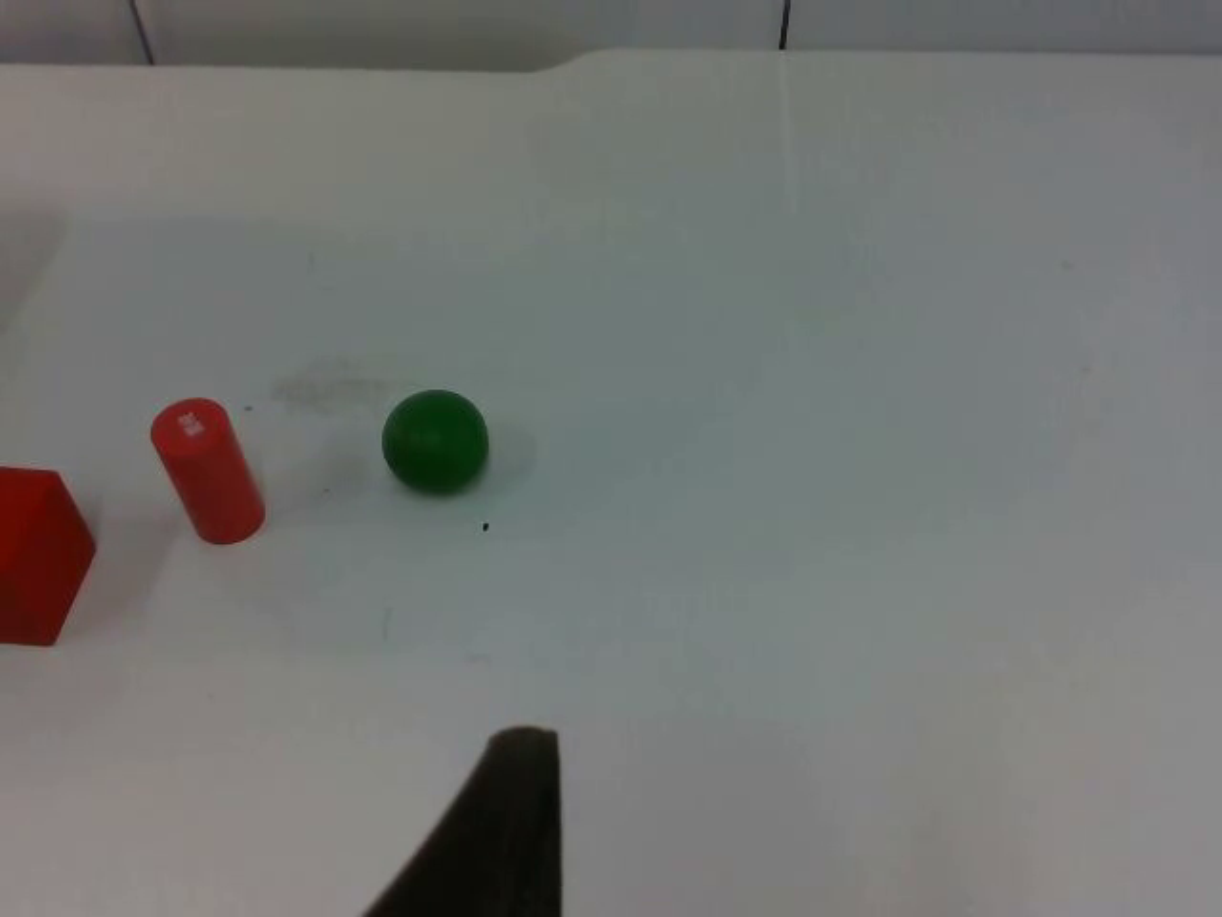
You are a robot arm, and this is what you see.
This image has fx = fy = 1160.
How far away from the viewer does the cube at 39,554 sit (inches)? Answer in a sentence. The distance from the camera to the cube at 39,554 is 17in.
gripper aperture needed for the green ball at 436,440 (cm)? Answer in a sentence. The width of the green ball at 436,440 is 4cm.
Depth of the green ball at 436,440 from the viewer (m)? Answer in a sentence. From the lens, the green ball at 436,440 is about 0.47m away.
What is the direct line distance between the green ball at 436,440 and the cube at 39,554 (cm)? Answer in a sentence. The actual distance between the green ball at 436,440 and the cube at 39,554 is close to 15cm.
